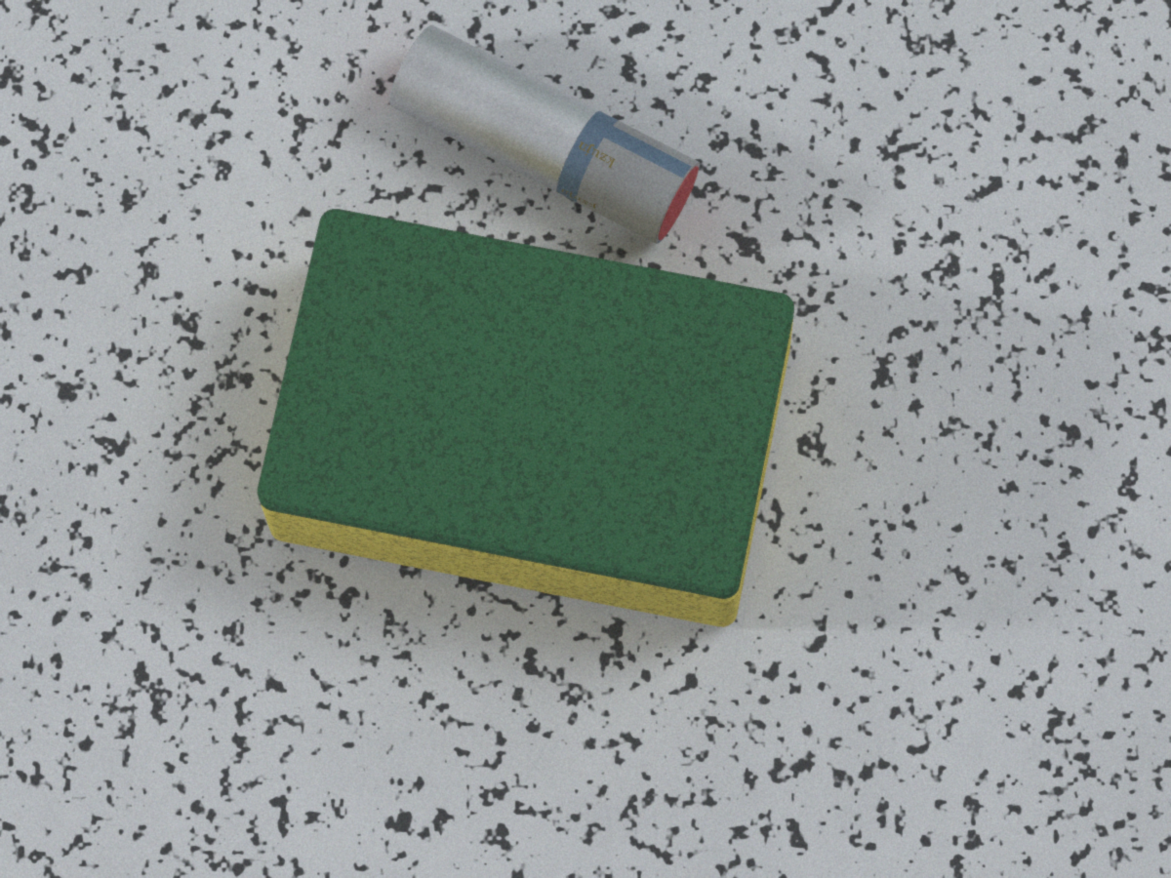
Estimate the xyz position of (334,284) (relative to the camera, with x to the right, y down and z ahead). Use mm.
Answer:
(-55, -34, 923)

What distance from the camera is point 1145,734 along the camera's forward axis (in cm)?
92.8

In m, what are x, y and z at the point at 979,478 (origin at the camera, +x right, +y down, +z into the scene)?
(0.089, 0.009, 0.944)

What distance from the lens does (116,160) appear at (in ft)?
3.175

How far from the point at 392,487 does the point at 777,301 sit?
94 mm

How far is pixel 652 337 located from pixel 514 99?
6.9cm

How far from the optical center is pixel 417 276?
0.923 meters

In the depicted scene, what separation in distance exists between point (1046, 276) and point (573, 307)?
0.375ft

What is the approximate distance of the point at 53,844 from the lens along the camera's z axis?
0.925 meters

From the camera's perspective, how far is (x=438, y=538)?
908 mm

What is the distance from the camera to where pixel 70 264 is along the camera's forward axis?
961 millimetres

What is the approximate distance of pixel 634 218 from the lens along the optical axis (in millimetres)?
946

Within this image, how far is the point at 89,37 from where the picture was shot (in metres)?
0.976

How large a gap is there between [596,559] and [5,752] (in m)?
0.141
